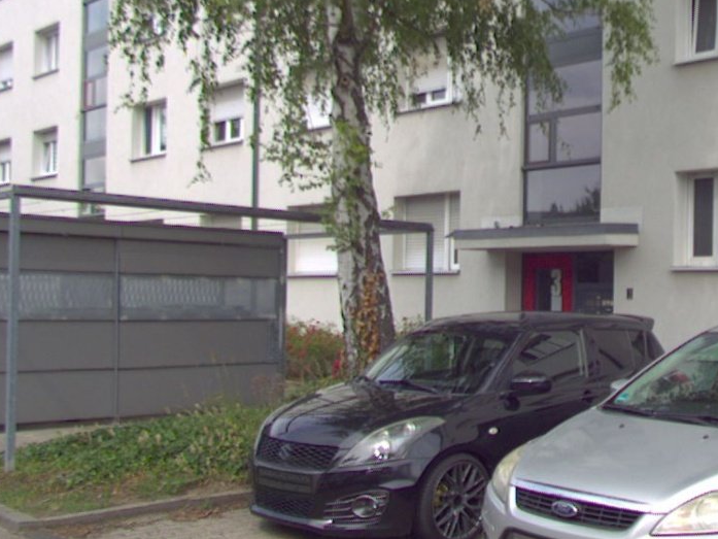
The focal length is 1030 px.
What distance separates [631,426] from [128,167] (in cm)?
2271

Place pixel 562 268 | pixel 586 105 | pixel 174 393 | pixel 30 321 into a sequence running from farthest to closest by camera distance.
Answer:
pixel 586 105 > pixel 562 268 > pixel 174 393 > pixel 30 321

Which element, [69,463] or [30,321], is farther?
[30,321]

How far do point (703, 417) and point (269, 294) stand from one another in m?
9.32

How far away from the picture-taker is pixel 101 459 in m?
8.57

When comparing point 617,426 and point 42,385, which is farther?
point 42,385

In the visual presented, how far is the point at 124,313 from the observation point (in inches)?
496

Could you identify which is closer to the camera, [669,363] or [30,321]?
[669,363]

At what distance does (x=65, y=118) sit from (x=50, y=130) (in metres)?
0.97

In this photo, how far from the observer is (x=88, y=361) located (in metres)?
12.4

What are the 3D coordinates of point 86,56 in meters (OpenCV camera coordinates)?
(-7.00, -5.45, 28.98)

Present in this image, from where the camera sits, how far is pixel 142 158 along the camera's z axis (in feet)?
87.1

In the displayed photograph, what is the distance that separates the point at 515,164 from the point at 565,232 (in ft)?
6.84

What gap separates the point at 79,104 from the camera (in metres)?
28.9

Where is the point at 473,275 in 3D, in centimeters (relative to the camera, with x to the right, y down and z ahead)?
(187, 10, 1650)

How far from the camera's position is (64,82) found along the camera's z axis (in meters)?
29.6

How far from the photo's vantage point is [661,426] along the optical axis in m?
4.94

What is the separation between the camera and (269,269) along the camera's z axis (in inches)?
543

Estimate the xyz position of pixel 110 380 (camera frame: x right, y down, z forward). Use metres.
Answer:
(-2.76, 1.24, 12.50)

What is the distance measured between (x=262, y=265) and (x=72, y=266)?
2391 mm

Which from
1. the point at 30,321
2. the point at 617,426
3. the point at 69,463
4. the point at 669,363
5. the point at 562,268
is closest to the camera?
the point at 617,426

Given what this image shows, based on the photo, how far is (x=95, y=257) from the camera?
1245 cm

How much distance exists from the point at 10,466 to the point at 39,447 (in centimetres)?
218
